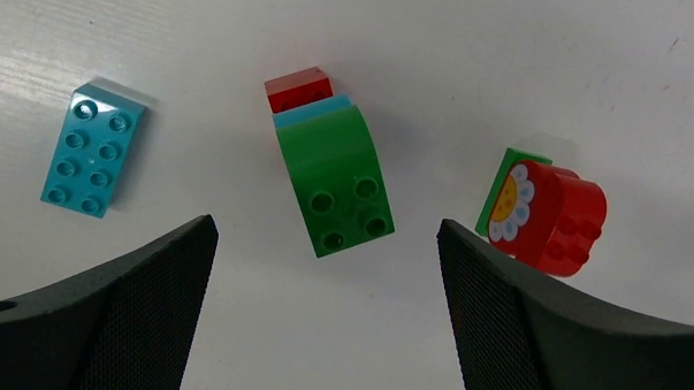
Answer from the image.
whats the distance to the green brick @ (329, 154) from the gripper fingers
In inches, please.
1.0 inches.
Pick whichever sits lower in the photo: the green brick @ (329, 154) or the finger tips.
The finger tips.
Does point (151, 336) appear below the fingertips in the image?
Yes.
